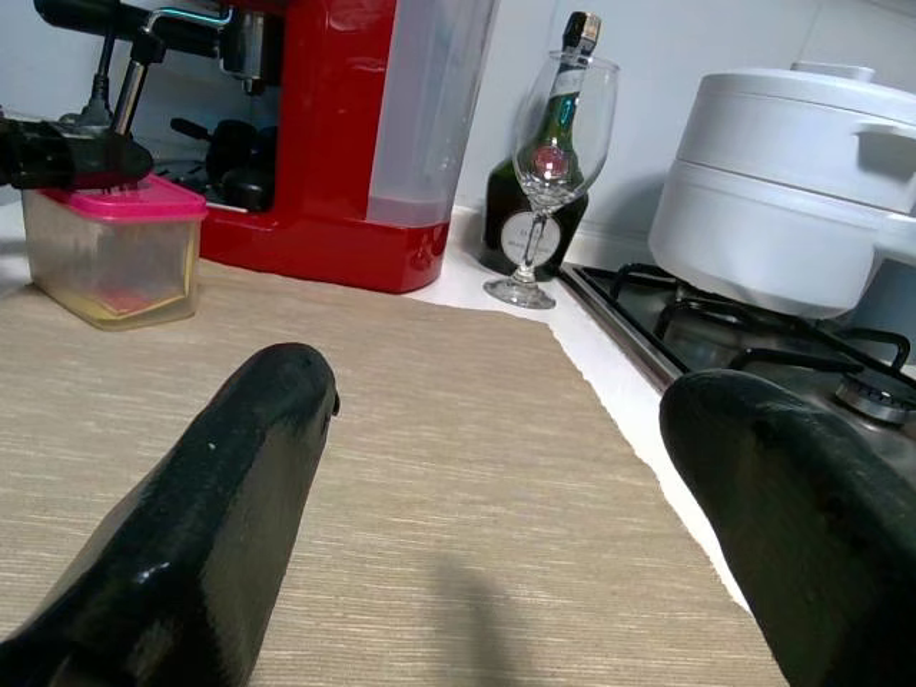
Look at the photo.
Q: where is the dark bottle relative to the camera? answer as x, y, z in inches, using x right, y up, z backward.
A: 1.8, 4.7, -22.2
Q: What are the coordinates, in inches, of the pink lid in a camera-centered frame with axes x right, y up, z backward?
A: -6.1, 2.7, -11.4
